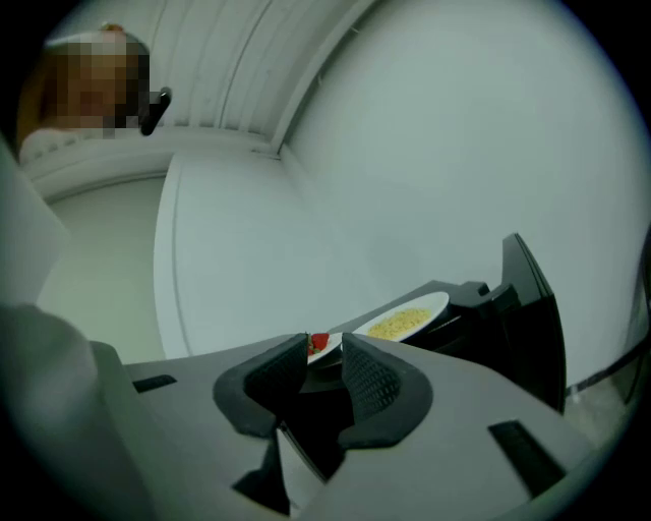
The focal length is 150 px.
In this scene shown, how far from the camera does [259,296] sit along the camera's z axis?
721 millimetres

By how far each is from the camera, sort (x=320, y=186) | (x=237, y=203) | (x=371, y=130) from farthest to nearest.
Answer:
(x=320, y=186), (x=237, y=203), (x=371, y=130)

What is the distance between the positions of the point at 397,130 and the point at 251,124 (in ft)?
4.82

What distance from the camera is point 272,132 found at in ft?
4.45

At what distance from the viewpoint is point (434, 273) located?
0.67m

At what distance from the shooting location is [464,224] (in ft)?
1.78

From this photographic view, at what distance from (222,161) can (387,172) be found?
132.4 centimetres

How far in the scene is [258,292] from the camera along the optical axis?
2.389 ft

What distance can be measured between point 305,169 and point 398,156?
81.1cm

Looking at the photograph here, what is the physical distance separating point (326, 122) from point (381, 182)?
2.469ft

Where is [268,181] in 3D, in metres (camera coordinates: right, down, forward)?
(-0.481, -0.665, 1.193)

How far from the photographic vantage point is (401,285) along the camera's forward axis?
80.6 cm

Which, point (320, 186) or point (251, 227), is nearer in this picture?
point (251, 227)

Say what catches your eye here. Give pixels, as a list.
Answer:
- yellow plate [407,320]

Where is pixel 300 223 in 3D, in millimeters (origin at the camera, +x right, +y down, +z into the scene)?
(-177, -267, 1113)

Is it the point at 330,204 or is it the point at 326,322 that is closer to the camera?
the point at 326,322

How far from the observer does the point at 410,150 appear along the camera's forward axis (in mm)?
641

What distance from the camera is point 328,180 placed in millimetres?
1081
